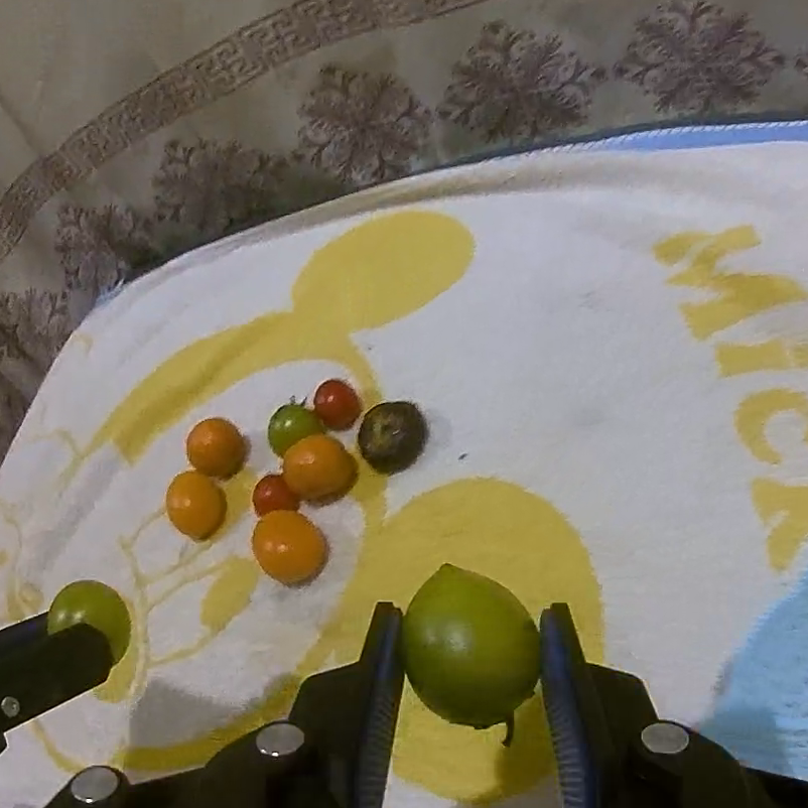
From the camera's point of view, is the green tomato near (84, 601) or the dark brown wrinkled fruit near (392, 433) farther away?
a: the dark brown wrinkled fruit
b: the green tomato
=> a
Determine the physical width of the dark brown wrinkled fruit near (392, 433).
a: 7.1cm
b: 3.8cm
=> b
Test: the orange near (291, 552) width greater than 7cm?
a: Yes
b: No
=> b
